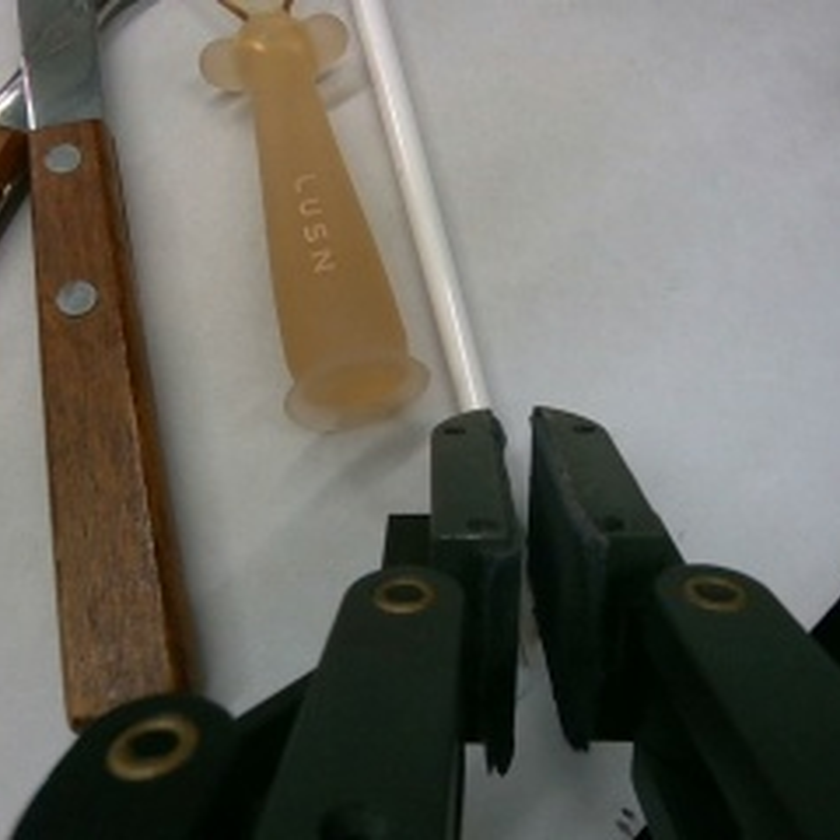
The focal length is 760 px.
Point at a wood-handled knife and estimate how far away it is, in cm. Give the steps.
Pixel: (120, 579)
Edge pixels: (43, 364), (144, 356)
Apparent size = √((144 − 43)² + (364 − 356)²) = 101 px
True size ≈ 1.4 cm
Depth = focal length × true size ÷ apparent size = 760 × 1.4 ÷ 101 = 10.5 cm
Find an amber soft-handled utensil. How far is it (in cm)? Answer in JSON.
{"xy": [355, 372], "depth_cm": 10.6}
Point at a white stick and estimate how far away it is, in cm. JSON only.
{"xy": [376, 40], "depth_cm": 15.1}
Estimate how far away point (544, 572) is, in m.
0.089
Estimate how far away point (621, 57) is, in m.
0.152
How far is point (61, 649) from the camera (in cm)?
9.5
